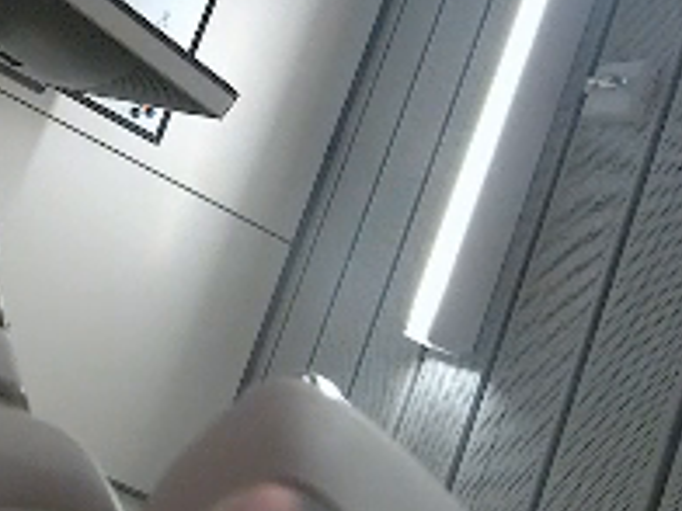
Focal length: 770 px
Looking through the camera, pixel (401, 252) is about 229 cm away.
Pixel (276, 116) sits 259 cm from the camera.
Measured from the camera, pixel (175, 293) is 244 cm away.
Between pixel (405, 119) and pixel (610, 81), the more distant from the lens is pixel (405, 119).
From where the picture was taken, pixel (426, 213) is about 228 cm away.
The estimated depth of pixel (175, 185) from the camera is 242 cm.
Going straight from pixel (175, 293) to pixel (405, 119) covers 82 cm.
